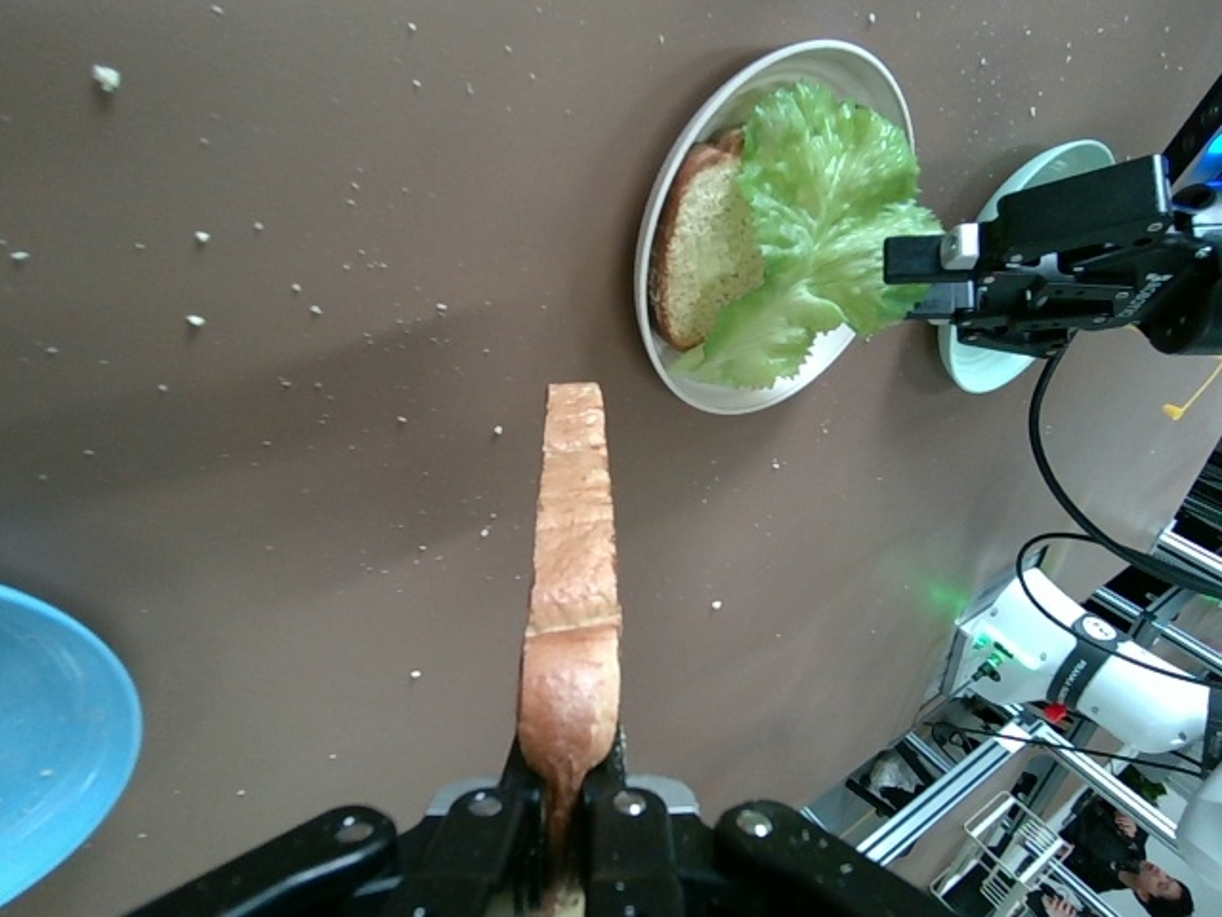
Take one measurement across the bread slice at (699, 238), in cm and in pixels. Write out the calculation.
Physical span: about 8.6 cm
Edge pixels: (686, 157), (713, 323)
Apparent span = sqrt((713 - 686)^2 + (323 - 157)^2) = 168 px
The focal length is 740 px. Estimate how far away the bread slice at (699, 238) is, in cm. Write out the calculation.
Depth = focal length * physical span / apparent span = 740 * 8.6 / 168 = 37.9 cm
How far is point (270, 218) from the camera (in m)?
0.269
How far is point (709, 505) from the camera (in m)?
0.518
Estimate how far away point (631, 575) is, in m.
0.507
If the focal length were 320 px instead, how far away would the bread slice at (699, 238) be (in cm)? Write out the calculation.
Depth = focal length * physical span / apparent span = 320 * 8.6 / 168 = 16.4 cm
